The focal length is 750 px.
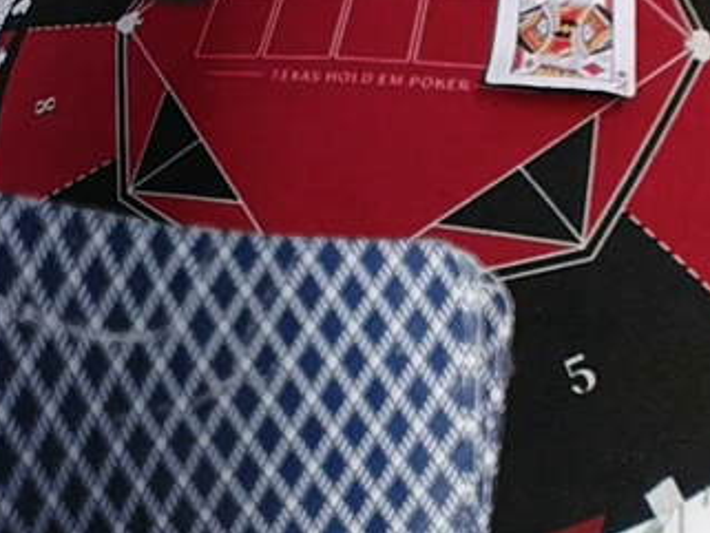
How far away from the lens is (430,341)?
0.229 feet

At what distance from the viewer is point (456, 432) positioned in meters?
0.070

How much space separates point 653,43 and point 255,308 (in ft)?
0.975

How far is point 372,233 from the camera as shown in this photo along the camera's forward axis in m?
0.305

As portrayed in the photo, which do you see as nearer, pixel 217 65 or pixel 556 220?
pixel 556 220

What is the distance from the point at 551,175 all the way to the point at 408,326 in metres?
0.241

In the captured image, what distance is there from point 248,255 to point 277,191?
10.39 inches

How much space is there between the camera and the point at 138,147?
35.2cm

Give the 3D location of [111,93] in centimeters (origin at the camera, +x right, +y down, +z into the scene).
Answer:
(-12.4, -9.1, 37.0)

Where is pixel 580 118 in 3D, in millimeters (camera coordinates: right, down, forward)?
(94, -61, 301)

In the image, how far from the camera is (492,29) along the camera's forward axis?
0.326 m

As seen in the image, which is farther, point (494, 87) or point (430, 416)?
point (494, 87)

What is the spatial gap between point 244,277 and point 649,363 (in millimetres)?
232

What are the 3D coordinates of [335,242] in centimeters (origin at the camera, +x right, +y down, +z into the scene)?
(-0.2, -0.2, 6.8)

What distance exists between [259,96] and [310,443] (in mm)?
299

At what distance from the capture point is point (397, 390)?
6.7 cm

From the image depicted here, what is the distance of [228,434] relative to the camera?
0.191 feet

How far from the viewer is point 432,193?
1.000ft

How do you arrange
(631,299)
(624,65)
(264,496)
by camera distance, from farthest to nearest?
(624,65) → (631,299) → (264,496)

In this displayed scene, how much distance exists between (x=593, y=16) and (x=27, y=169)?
29.0cm

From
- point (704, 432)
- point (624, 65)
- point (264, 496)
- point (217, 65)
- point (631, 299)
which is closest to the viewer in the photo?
point (264, 496)

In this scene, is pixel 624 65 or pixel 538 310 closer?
pixel 538 310

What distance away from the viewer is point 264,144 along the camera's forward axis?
33.4 cm
